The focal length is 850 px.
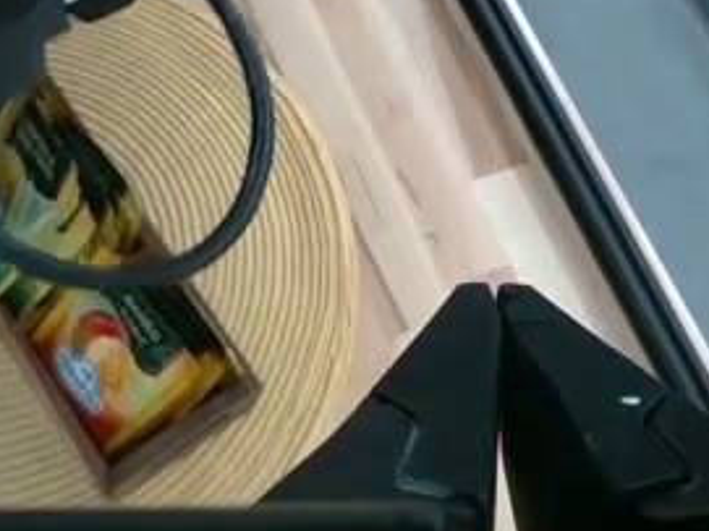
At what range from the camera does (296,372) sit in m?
0.445

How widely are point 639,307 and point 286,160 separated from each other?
22.1 centimetres

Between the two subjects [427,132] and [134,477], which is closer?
[134,477]

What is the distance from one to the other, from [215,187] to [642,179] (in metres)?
1.270

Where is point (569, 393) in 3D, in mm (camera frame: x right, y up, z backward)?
(19, -11, -75)

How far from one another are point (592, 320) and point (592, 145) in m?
0.111

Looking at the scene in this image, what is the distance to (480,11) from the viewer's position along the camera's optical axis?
1.762 feet

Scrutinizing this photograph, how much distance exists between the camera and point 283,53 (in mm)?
508

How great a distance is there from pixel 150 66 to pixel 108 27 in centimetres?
3.3

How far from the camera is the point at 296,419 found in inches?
17.22

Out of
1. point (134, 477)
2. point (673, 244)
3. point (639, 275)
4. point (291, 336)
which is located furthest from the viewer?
point (673, 244)

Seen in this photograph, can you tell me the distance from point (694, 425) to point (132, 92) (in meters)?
0.449

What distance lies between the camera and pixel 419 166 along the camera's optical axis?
19.76 inches

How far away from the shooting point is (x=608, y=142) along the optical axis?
1579 mm

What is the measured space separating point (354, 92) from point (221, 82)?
0.079 metres

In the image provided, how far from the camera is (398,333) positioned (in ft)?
1.527

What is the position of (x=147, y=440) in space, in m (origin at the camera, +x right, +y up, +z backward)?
(-0.083, -0.070, -0.362)

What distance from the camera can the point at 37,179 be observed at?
1.230 feet

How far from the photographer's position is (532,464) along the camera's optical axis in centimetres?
8.5

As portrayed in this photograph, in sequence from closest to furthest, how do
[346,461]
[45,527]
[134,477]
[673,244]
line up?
[45,527]
[346,461]
[134,477]
[673,244]

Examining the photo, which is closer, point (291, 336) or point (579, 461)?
point (579, 461)

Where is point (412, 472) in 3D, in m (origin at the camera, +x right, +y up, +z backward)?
(0.004, -0.015, -0.063)
